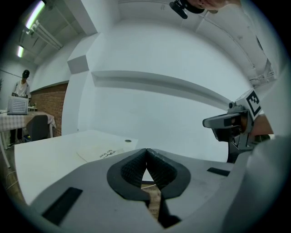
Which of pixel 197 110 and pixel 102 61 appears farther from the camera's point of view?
pixel 197 110

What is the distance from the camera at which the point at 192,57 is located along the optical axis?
0.710m

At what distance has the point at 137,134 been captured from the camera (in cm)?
82.3

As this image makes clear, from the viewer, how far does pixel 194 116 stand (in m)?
0.852

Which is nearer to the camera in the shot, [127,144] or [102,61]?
[127,144]

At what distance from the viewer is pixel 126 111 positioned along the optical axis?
0.827m

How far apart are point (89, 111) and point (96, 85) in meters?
0.385

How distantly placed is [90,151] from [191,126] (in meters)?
1.109

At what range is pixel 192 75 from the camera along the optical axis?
0.695 metres

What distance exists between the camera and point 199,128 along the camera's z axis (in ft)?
2.794

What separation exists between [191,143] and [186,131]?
0.738 ft

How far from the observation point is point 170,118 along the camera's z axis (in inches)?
33.11

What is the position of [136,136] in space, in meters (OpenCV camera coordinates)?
(-0.107, 0.260, 0.822)

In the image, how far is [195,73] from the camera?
69.8 centimetres

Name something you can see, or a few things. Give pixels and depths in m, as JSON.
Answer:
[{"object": "bag", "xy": [102, 154], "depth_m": 0.330}]

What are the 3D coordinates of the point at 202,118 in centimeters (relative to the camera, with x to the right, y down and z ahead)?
(84.7, 5.0, 85.6)

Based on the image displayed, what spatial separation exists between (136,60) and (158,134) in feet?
3.117

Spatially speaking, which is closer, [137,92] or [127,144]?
[127,144]
